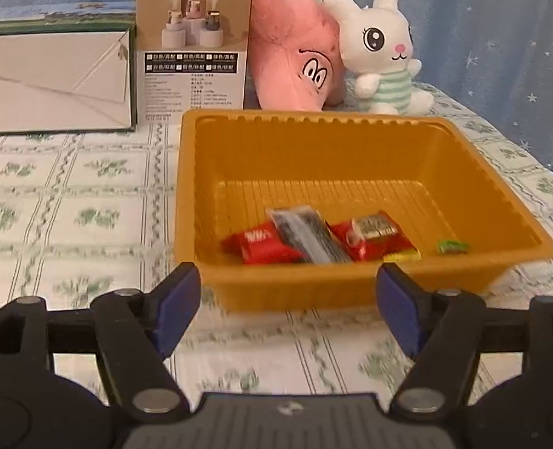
From the viewpoint of this photo, the spot at column 86, row 287 is three hundred nine millimetres away.
Of the spot at column 517, row 390 and the spot at column 239, row 2, the one in front from the camera's view is the spot at column 517, row 390.
Of the spot at column 86, row 305 and the spot at column 7, row 135, nearest the camera position is the spot at column 86, row 305.
Depth-wise, of the spot at column 334, row 253 and the spot at column 415, row 69, the nearer is the spot at column 334, row 253.
